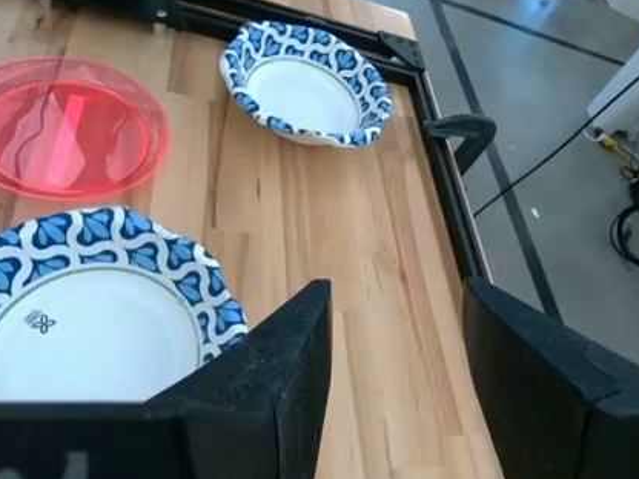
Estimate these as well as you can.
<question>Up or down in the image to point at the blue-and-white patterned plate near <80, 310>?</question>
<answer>down</answer>
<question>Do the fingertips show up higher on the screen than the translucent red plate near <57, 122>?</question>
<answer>no</answer>
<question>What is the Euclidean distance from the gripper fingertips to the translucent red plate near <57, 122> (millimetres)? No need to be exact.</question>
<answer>414</answer>
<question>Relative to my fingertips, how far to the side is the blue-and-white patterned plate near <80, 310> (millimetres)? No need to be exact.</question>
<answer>left by 199</answer>
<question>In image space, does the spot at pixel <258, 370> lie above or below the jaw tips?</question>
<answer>below</answer>
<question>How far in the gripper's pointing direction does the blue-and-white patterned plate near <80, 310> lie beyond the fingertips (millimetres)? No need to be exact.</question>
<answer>197</answer>
